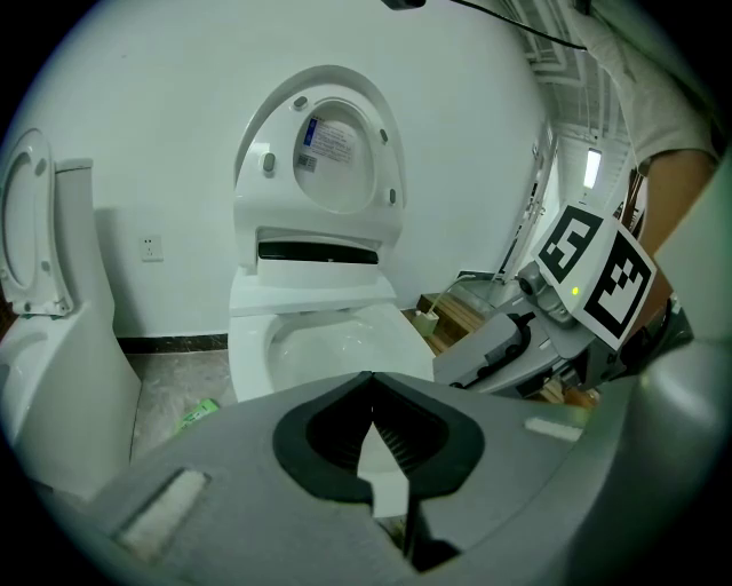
Operator: What's the camera's distance to the white ceramic toilet bowl located at x=332, y=343? (in inches)
Robot: 18.1
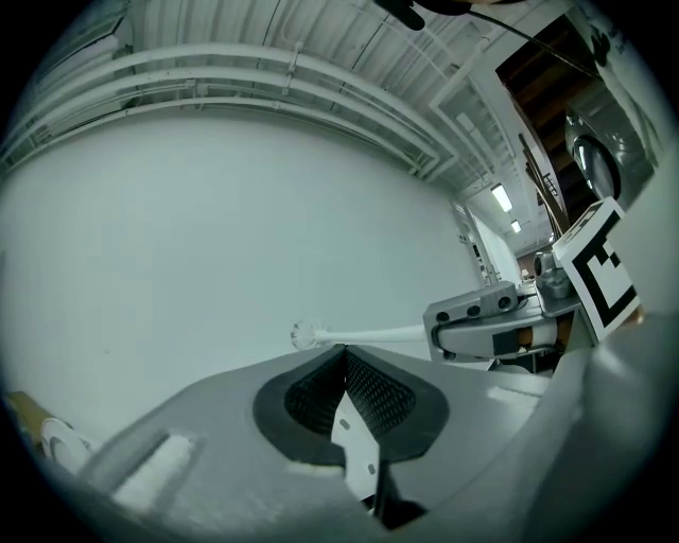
Operator: What's the camera's distance to pixel x=427, y=202? (in inches)
Robot: 54.0
